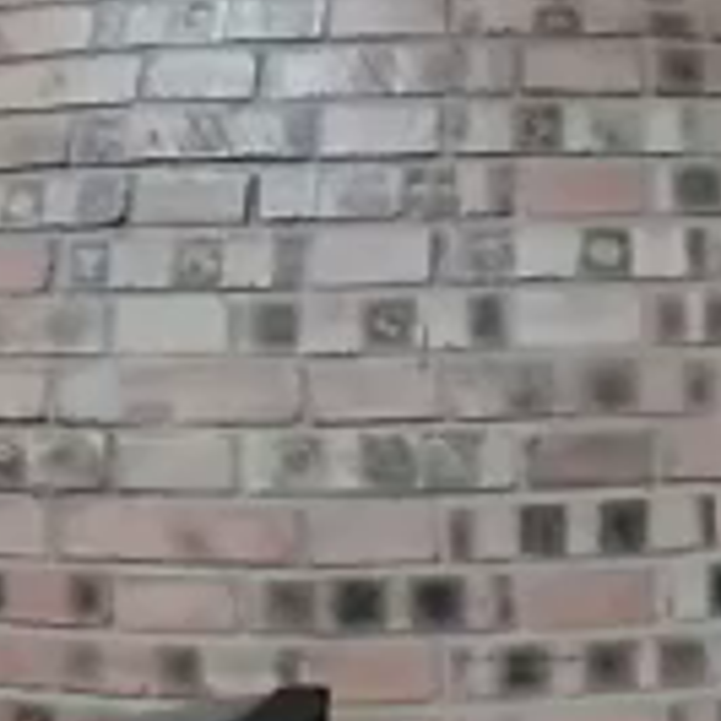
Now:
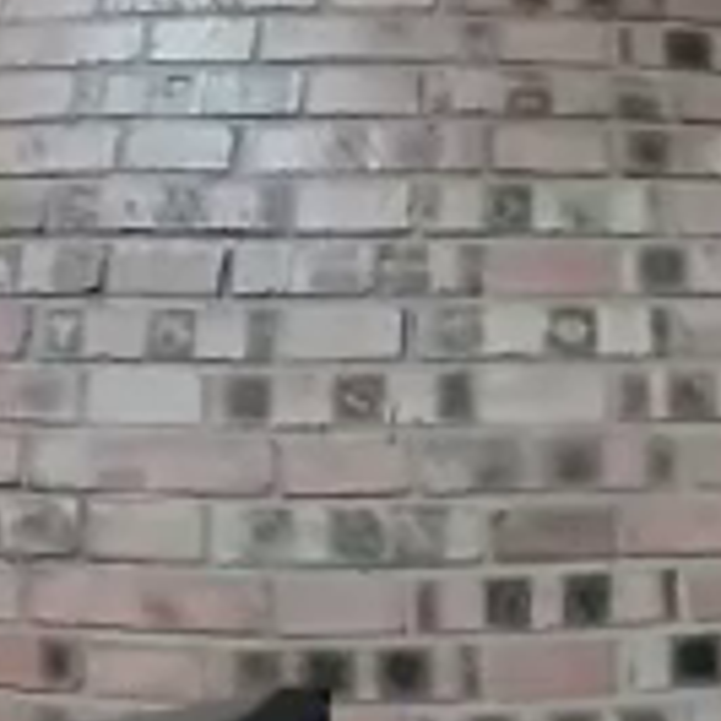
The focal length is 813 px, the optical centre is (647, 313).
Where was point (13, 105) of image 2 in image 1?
[33, 41]
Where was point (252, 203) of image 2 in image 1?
[276, 129]
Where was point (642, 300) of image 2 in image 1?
[677, 221]
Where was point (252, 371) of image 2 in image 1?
[280, 298]
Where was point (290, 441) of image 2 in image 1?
[319, 368]
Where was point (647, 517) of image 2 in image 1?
[685, 442]
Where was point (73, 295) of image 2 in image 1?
[97, 227]
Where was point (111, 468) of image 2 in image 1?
[138, 399]
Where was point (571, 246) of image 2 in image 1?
[604, 167]
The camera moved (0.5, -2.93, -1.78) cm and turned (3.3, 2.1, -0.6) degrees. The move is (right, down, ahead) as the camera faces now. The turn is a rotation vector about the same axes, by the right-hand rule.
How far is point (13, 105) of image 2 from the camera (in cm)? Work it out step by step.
Same point in image 1: (33, 41)
Lens distortion: too large to triangulate
Depth ≈ 67.3 cm
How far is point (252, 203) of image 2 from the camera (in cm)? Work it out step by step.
Same point in image 1: (276, 129)
Lens distortion: too large to triangulate
Depth ≈ 69.7 cm
